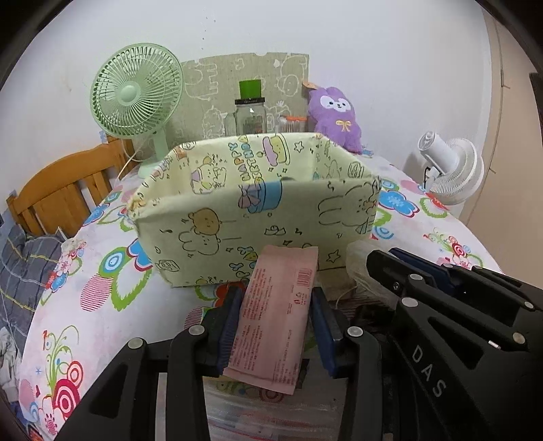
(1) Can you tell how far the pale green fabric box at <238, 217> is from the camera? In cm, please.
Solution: That's 13.7 centimeters.
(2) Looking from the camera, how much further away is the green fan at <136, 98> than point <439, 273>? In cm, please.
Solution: 17.4 centimeters farther.
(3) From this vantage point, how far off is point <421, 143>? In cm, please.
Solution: 55.2 centimeters, roughly.
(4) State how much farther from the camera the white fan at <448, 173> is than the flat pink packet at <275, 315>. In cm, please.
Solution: It's 42.2 centimeters deeper.
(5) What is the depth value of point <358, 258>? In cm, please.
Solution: Somewhere near 14.1 centimeters.
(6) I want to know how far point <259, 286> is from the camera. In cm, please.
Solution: 12.0 centimeters.
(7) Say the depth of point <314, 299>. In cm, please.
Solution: 10.7 centimeters, roughly.
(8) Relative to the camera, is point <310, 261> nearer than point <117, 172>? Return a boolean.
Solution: true
